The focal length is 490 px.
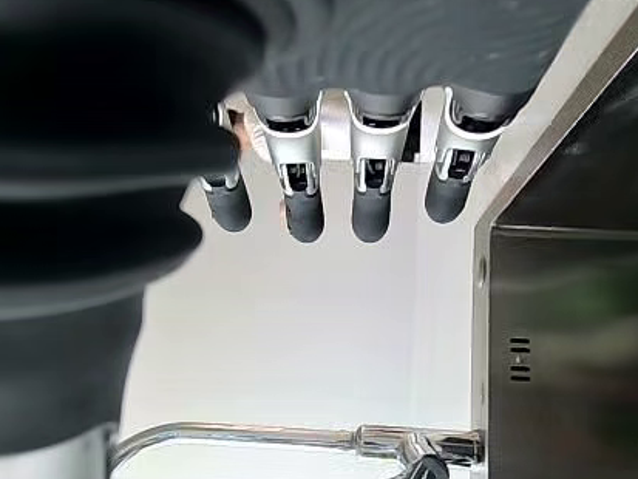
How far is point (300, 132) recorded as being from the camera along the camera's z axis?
0.15 meters

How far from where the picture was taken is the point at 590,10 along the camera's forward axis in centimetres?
33.4

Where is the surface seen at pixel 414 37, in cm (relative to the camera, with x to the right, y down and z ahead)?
(1.6, -3.3, 8.4)

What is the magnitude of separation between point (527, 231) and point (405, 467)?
27.5cm

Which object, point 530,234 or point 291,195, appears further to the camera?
point 530,234

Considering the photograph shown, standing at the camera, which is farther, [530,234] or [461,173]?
[530,234]

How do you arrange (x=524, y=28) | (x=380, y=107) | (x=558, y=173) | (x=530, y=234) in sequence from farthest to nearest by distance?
(x=530, y=234)
(x=558, y=173)
(x=380, y=107)
(x=524, y=28)

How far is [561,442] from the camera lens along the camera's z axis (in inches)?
17.45

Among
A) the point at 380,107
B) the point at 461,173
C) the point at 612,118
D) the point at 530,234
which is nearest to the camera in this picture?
the point at 380,107

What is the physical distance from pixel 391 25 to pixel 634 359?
496 mm

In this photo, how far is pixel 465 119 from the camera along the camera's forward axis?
14.3 centimetres

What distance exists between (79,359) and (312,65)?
0.190 ft

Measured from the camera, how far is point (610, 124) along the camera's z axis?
1.054 feet

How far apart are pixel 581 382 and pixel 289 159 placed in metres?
0.43

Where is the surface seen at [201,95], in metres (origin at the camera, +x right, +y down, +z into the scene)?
(-0.015, -0.018, 0.065)

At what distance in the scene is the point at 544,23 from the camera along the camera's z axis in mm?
81

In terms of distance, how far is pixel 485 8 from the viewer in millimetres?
78

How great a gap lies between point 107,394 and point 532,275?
49.7cm

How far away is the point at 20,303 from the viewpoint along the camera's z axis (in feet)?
0.17

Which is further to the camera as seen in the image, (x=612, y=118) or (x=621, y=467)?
(x=621, y=467)

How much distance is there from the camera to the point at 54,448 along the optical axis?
0.195ft

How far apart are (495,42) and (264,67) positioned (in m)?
0.04

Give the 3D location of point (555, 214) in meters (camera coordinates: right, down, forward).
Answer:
(0.226, -0.024, 0.467)
